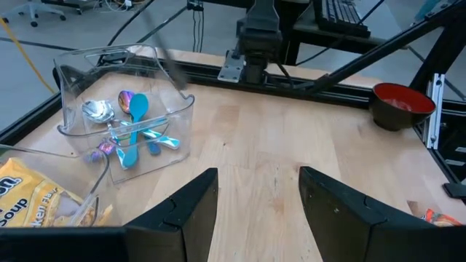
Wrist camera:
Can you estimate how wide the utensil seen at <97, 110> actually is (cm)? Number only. 5.6
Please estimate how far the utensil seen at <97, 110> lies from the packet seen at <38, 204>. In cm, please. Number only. 22.6
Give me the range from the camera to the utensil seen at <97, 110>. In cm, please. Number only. 42.5
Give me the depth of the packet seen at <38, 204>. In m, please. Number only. 0.236
